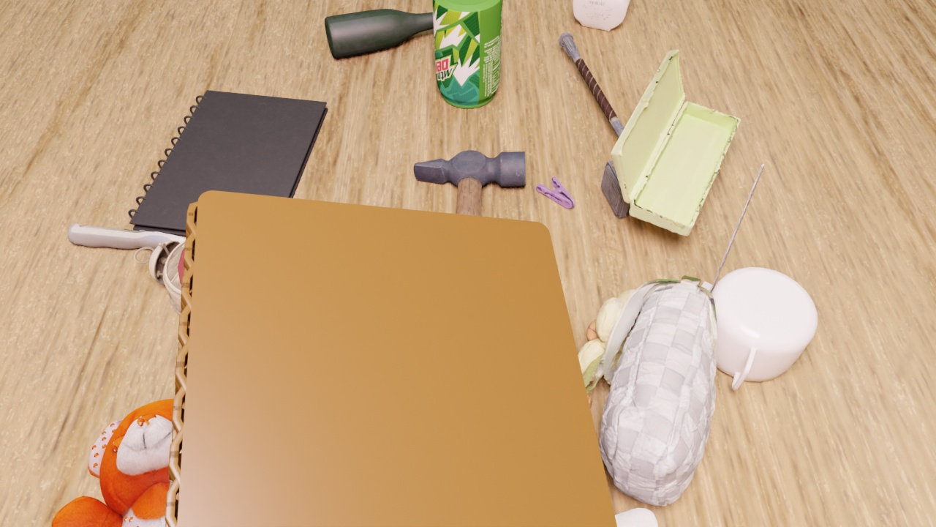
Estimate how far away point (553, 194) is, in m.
0.76
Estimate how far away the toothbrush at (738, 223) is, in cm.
61.2
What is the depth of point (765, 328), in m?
0.58
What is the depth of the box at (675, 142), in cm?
71.5
